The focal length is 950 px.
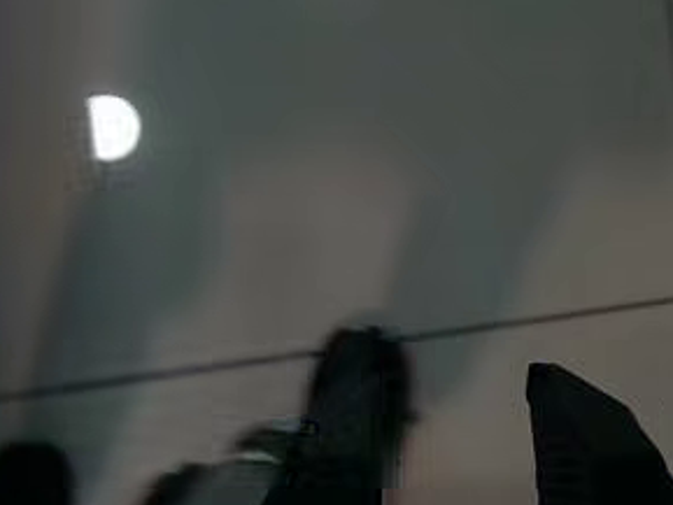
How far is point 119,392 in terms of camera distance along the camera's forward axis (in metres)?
0.671

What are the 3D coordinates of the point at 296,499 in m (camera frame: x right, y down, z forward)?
(-0.004, 0.022, 0.082)

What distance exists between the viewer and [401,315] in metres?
0.642

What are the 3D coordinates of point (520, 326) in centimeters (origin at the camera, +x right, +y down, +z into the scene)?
(12.6, 5.2, 63.8)

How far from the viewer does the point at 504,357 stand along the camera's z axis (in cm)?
64.0

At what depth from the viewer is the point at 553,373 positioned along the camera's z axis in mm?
101

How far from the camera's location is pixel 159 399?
666 millimetres

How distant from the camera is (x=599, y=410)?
0.093 metres

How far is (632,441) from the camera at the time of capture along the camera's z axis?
88 millimetres

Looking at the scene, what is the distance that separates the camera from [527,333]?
2.092ft

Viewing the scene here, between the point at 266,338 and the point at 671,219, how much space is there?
0.943 feet

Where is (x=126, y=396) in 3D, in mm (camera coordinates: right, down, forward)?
(-150, 104, 670)

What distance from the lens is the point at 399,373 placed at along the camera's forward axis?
651 mm
